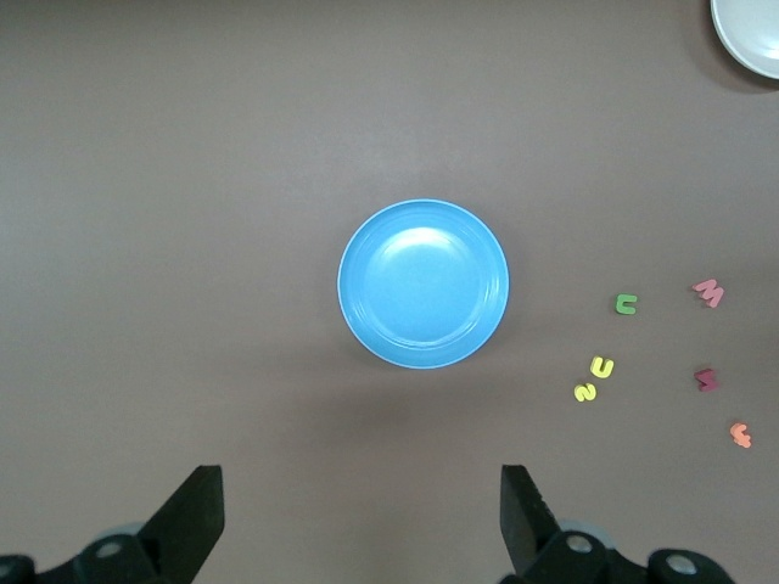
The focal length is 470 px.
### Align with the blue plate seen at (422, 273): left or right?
Right!

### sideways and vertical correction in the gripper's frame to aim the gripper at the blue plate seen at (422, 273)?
Move the gripper 4.5 cm right and 5.6 cm up.

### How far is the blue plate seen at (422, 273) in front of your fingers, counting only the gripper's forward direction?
Close to 40.4 cm.

